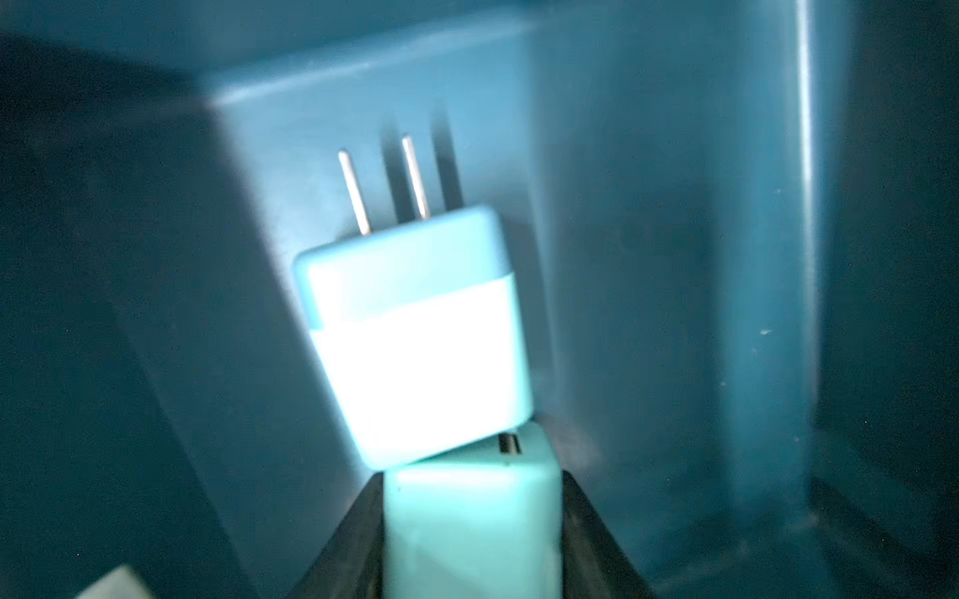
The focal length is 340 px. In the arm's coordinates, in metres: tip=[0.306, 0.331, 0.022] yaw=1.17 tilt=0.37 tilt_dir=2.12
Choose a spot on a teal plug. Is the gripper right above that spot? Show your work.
Teal plug: at (472, 523)
Spot straight below the gripper: (471, 489)
Offset right in the picture ≈ -0.005 m
Offset up in the picture ≈ 0.010 m, after correcting for the viewing angle (in raw pixels, the point is below the landing spot)
Picture right, in the arm's axes = (cos(yaw), sin(yaw)) = (cos(1.17), sin(1.17)) = (0.390, 0.921)
Picture up, in the arm's axes = (-sin(yaw), cos(yaw)) = (-0.921, 0.390)
Move = offset right × picture right + offset up × picture up = -0.005 × (0.390, 0.921) + 0.010 × (-0.921, 0.390) = (-0.011, -0.001) m
Goal = tip + move = (0.306, 0.331) + (-0.011, -0.001) = (0.295, 0.330) m
Length of the move = √((-0.011)² + (-0.001)²) = 0.011 m
Lined up (within 0.02 m)? 0.011 < 0.02, so yes
